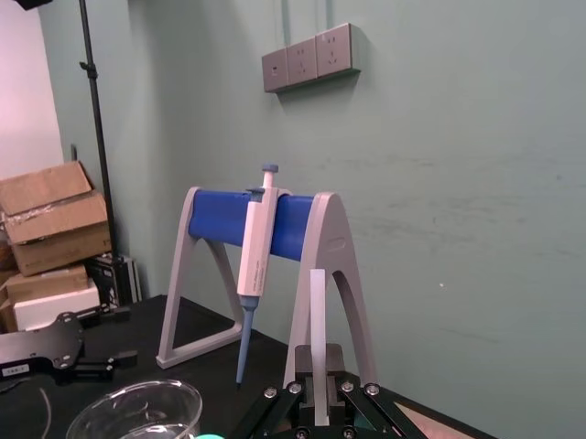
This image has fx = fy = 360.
The nearer to the camera, of pixel (428, 91) and the dark pole located at (100, 137), is pixel (428, 91).
Pixel (324, 184) is farther from the camera than pixel (125, 406) by 54.8 cm.
The camera depth at pixel (359, 201) is 79.1 cm.
Pixel (100, 55) sits deeper in the scene than pixel (547, 99), by 109.7 cm.
Pixel (100, 55) and the dark pole located at (100, 137) sit about 82.0 cm from each other.
From the lens, pixel (276, 316) is about 103.3 cm away.
